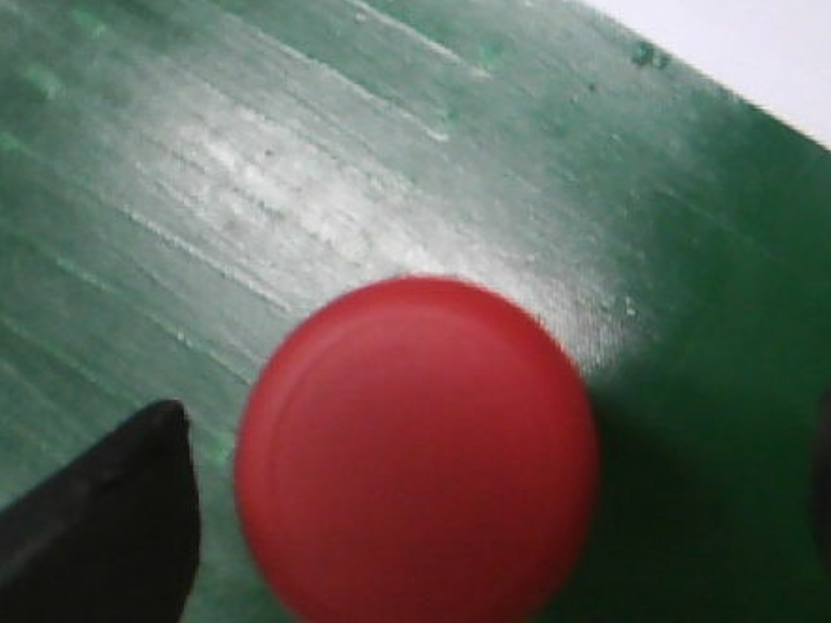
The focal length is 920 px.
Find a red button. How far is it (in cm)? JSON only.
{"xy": [419, 436], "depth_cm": 10.6}
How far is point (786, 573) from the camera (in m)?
0.161
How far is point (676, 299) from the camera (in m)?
0.171
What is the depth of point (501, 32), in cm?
18.2
